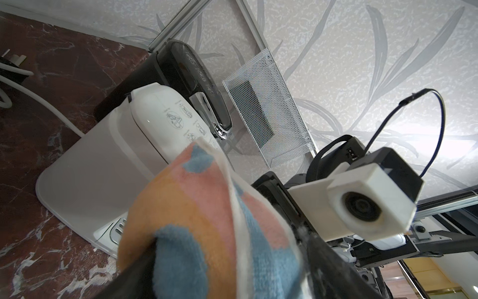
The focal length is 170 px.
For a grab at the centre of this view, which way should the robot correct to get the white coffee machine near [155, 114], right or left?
left

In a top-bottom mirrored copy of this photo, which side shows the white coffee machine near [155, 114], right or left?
left

